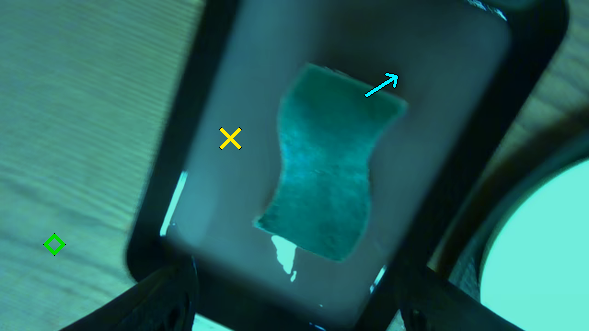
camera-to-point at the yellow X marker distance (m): 0.226
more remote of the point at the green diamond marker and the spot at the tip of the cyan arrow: point at the green diamond marker
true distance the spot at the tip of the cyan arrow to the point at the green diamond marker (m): 0.323
